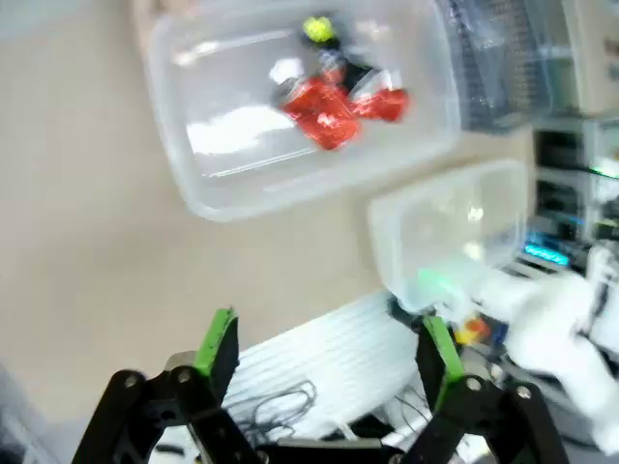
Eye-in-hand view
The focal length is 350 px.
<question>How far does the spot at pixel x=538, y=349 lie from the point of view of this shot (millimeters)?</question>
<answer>That's 559 millimeters.</answer>
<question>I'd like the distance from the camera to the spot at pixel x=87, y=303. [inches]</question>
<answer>Depth: 17.5 inches.</answer>
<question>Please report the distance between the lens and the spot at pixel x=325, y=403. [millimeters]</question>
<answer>859 millimeters or so.</answer>
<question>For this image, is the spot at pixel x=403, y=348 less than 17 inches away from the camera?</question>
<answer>no</answer>
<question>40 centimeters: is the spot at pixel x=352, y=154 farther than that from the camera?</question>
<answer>yes</answer>
